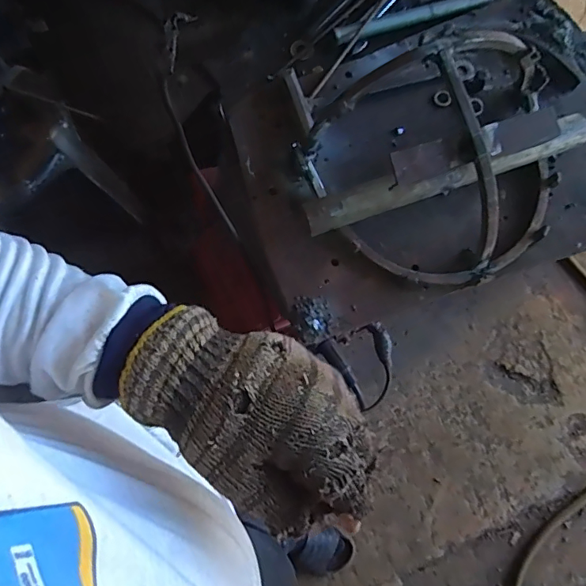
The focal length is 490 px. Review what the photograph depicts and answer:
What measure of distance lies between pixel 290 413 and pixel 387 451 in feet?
3.440

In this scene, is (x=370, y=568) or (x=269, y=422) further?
(x=370, y=568)

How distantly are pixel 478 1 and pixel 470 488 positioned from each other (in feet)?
3.491

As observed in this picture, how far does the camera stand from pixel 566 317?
4.261 ft

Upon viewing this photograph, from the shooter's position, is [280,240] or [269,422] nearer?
[269,422]

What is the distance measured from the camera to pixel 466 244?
1.600ft

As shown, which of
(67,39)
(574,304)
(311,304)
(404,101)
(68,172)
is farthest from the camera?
(67,39)

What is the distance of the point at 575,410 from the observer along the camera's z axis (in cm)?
124.5

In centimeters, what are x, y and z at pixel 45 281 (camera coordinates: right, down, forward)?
(-14.9, -0.7, 29.3)

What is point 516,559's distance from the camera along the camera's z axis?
3.811ft

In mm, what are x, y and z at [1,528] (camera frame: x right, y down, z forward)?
(-107, 87, 179)

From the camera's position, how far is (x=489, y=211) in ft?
1.326

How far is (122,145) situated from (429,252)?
0.883 m

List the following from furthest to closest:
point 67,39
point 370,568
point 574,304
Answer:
point 67,39 > point 574,304 > point 370,568

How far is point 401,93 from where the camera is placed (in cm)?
52.3

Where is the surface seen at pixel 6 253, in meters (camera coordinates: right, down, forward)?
(-0.174, -0.024, 0.294)

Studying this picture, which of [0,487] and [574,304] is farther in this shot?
[574,304]

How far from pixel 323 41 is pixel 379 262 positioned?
29.2 centimetres

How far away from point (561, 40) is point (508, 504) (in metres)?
1.055

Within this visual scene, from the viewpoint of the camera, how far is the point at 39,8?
5.339 feet

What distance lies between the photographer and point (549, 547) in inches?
46.53

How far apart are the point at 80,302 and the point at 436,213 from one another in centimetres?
35.2

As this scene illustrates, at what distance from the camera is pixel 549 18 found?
1.838ft
